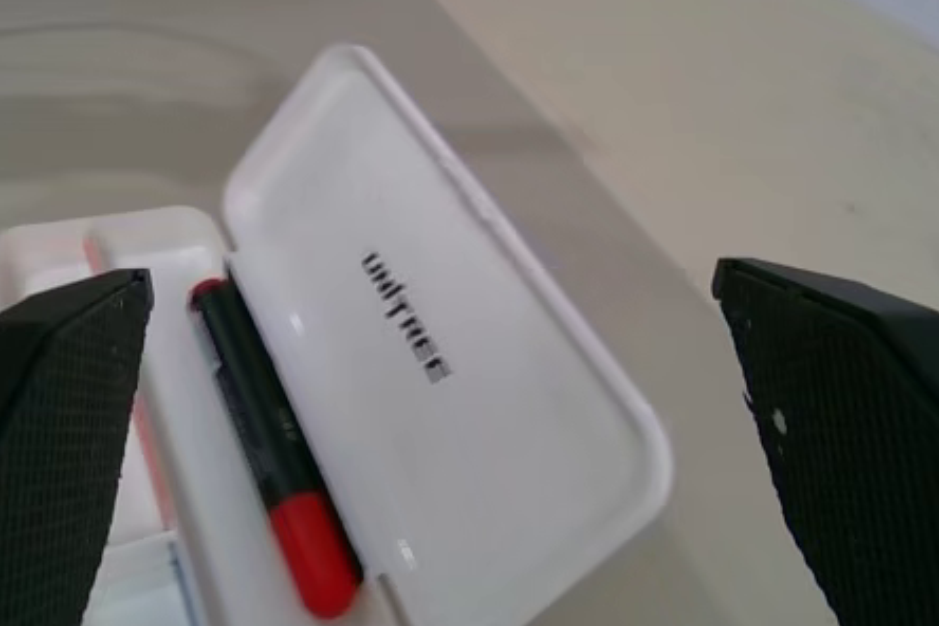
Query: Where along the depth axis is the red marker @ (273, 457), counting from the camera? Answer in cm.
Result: Estimated at 25.5 centimetres.
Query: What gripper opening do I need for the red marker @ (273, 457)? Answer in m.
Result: It measures about 0.018 metres.
